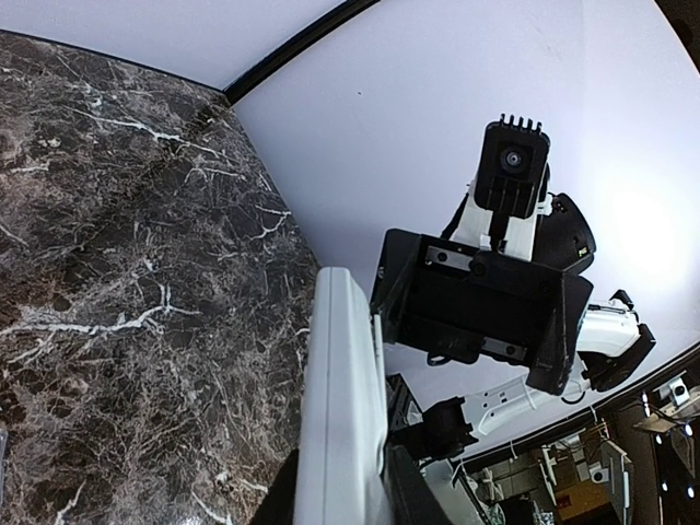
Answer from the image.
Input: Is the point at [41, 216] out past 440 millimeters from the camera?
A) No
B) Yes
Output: A) No
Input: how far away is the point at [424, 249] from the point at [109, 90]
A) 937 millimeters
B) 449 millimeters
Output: B) 449 millimeters
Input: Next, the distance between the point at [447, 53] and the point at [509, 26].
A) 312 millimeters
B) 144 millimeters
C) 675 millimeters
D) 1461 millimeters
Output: B) 144 millimeters
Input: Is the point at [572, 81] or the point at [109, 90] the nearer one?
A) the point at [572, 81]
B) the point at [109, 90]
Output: B) the point at [109, 90]
